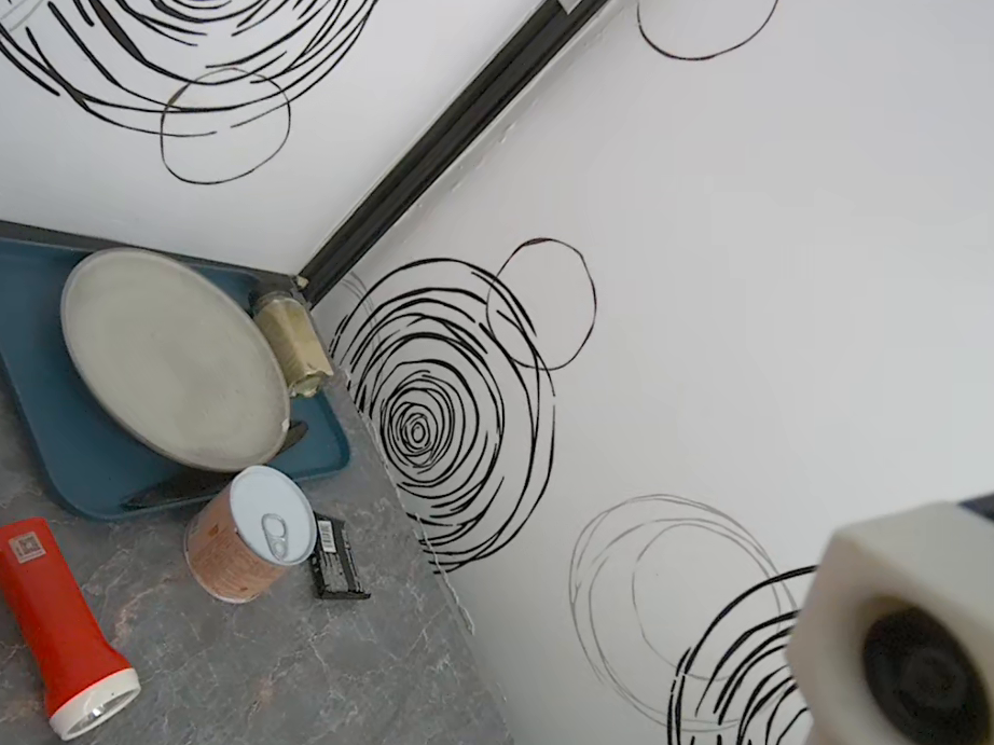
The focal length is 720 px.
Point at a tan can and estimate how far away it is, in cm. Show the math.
Pixel: (253, 530)
Edge pixels: (200, 584), (299, 490)
Size in the image = √((299 - 200)² + (584 - 490)²) = 137 px
Physical size ≈ 9.5 cm
Depth = focal length · physical size / size in the image = 720 · 9.5 / 137 = 49.9 cm
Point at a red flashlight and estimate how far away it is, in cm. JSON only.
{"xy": [88, 678], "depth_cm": 38.8}
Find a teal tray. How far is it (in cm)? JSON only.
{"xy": [102, 467], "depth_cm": 50.7}
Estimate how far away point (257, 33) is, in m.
0.561
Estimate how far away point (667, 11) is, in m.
0.627
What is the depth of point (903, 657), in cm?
9.8
